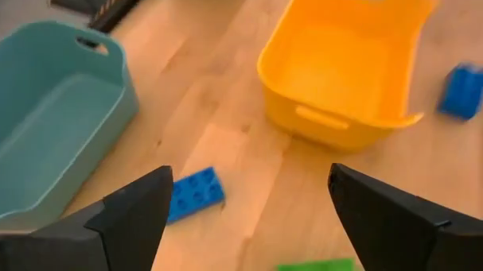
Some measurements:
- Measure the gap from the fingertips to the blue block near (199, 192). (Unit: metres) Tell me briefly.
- The gap is 0.150 m.
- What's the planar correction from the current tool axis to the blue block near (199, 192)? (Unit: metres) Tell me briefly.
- It's 0.041 m to the left and 0.086 m down.
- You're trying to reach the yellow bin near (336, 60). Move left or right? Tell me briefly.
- Right!
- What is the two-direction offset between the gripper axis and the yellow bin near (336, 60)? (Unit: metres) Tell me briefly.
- You'd move 0.124 m to the right and 0.028 m up.
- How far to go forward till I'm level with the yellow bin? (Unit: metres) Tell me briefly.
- 0.241 m from the fingertips.
